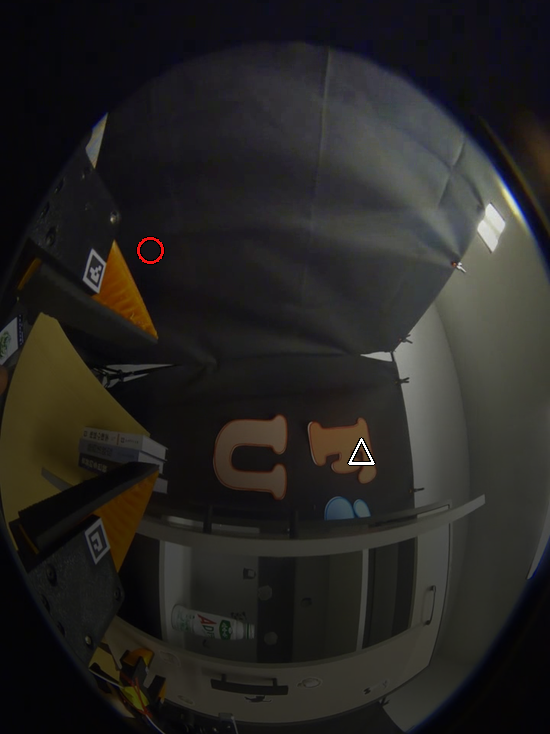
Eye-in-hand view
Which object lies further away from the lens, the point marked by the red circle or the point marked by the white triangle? The point marked by the white triangle
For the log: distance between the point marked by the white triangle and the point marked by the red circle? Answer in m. 1.144 m
